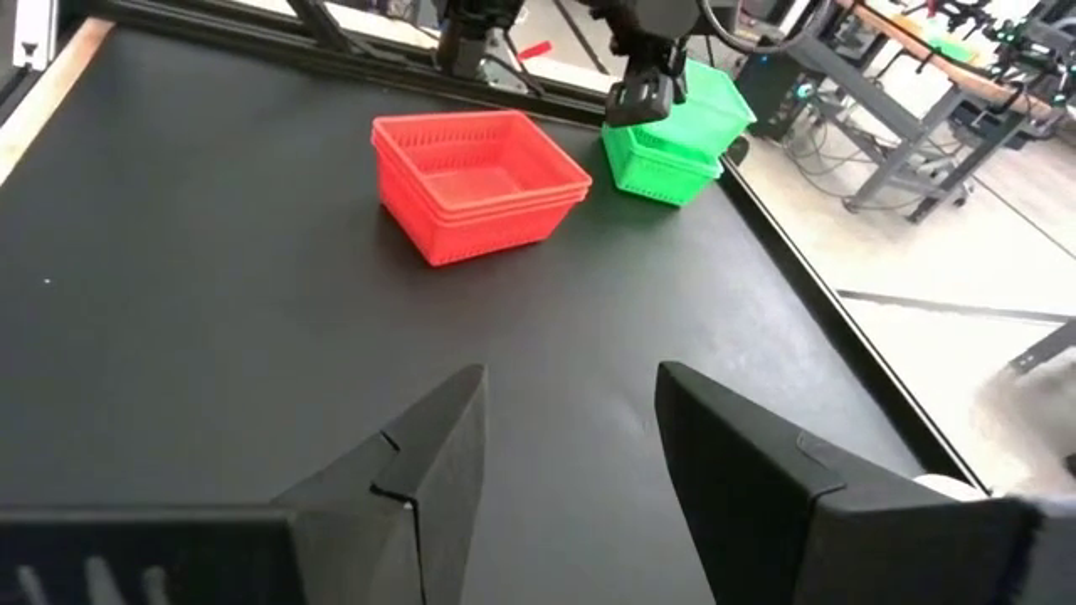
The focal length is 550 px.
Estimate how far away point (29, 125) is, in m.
0.390
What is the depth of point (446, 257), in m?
0.425
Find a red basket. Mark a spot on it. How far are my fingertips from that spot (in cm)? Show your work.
Where the fingertips would meet: at (590, 396), depth ≈ 10.9 cm
Red basket: at (479, 182), depth ≈ 50.6 cm
Forward = object depth - fingertip depth = 50.6 - 10.9 = 39.7 cm
Right of the fingertips ≈ -6.3 cm
Down from the fingertips ≈ -12.9 cm
Straight-line distance = sqrt(forward^2 + right^2 + down^2) = sqrt(39.7^2 + (-6.3)^2 + (-12.9)^2) = 42.2 cm
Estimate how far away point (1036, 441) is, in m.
2.082
